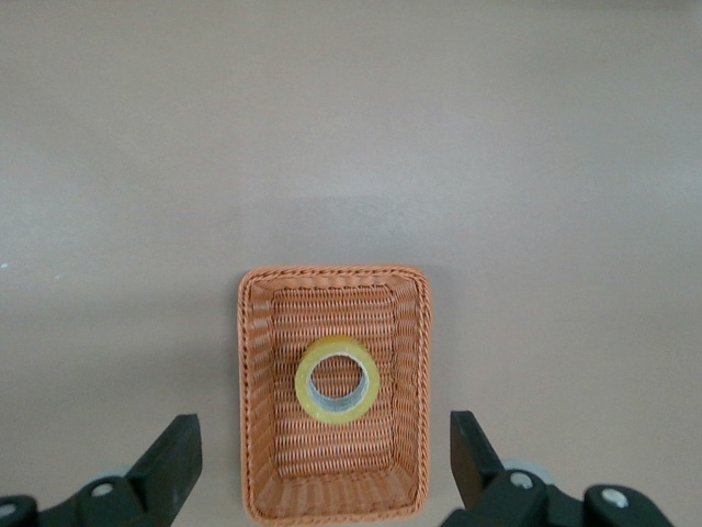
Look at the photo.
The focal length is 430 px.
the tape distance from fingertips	16.8 inches.
